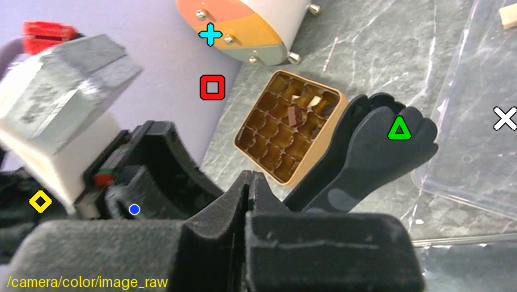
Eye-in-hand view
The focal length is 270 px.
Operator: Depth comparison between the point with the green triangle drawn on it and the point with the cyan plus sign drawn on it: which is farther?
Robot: The more distant is the point with the cyan plus sign drawn on it.
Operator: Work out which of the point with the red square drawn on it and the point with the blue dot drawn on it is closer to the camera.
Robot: the point with the blue dot drawn on it
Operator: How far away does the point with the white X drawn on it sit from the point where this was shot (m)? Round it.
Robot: That's 0.31m.
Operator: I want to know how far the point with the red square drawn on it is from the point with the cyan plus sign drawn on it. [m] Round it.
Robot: I get 0.15m.
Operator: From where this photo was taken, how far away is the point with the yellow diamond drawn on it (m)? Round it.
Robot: The point with the yellow diamond drawn on it sits about 0.15m away.
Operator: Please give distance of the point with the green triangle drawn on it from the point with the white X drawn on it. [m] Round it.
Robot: Approximately 0.29m.
